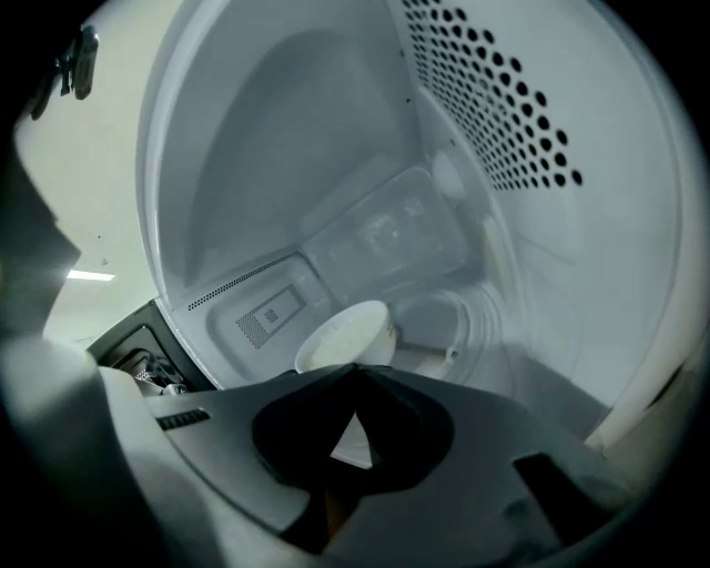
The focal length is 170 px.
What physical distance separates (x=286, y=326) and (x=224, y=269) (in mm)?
149

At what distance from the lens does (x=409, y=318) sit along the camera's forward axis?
195 mm

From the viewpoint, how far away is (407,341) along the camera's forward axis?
16.3cm

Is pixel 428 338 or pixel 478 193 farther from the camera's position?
pixel 428 338

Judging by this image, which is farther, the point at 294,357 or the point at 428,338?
the point at 294,357

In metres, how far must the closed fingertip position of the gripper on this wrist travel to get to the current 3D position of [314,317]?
0.235

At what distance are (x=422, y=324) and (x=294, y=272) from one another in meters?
0.253

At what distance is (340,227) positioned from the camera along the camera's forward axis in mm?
301

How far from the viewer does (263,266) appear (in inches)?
10.03

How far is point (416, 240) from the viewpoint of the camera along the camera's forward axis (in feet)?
0.864

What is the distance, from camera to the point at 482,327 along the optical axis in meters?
0.118

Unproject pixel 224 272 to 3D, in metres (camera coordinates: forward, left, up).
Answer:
(0.181, 0.169, 0.011)

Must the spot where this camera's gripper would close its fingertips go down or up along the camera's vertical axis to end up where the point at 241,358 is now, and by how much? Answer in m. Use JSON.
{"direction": "down", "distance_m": 0.053}

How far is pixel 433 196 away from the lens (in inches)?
8.57

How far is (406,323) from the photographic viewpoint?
190 mm

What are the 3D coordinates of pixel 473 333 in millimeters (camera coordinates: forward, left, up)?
(120, -97, -44)

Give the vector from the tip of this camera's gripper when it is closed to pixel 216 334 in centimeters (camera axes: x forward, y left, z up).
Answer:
(6.5, 17.2, -1.6)

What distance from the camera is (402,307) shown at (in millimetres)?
228

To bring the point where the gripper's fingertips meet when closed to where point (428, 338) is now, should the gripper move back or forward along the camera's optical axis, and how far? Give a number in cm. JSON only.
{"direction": "forward", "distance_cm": 4.1}

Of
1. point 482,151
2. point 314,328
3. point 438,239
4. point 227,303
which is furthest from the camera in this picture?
point 314,328

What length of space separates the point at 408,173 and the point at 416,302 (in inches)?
7.32

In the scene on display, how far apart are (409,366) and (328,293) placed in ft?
0.848

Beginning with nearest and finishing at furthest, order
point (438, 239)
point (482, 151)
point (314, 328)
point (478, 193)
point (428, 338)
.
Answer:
point (482, 151), point (478, 193), point (428, 338), point (438, 239), point (314, 328)

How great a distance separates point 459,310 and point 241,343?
11.04 inches

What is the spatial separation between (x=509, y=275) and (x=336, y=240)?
0.286 meters

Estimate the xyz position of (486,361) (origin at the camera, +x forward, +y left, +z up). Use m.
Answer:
(0.093, -0.091, -0.056)
